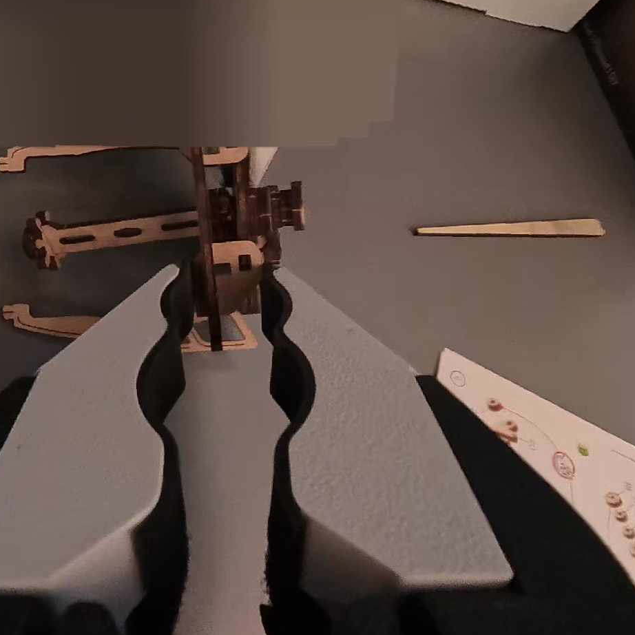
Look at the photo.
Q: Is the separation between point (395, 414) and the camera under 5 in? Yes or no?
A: yes
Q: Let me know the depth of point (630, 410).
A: Roughly 9.9 in from the viewpoint.
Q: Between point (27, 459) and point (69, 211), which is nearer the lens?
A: Point (27, 459) is in front.
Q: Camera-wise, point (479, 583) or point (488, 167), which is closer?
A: That's point (479, 583).
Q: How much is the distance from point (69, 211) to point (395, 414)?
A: roughly 5.6 in
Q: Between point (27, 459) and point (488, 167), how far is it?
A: Approximately 9.9 in.
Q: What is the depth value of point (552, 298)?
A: Estimated at 10.2 in.
